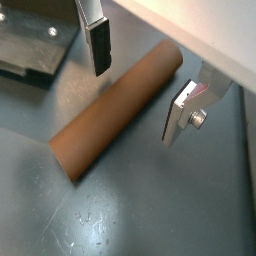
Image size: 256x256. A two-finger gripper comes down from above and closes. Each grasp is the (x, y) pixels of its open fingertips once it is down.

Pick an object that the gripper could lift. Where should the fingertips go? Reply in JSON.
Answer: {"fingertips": [[109, 84], [145, 125]]}

